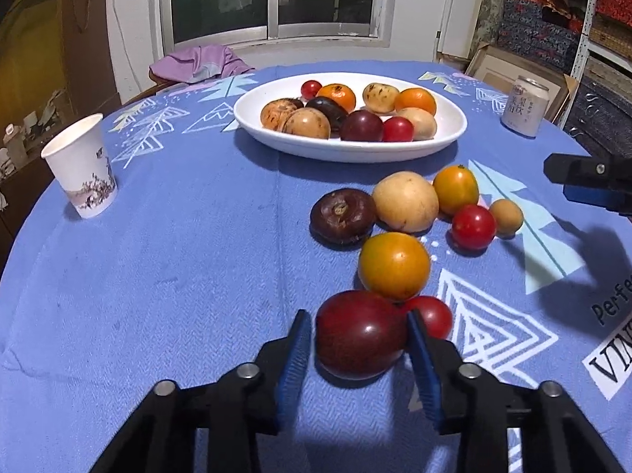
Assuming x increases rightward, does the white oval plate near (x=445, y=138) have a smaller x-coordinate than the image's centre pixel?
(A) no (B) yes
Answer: A
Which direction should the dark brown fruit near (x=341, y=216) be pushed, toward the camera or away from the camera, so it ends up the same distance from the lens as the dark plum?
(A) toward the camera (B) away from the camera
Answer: A
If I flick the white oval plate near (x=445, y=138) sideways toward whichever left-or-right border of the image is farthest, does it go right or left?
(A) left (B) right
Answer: A
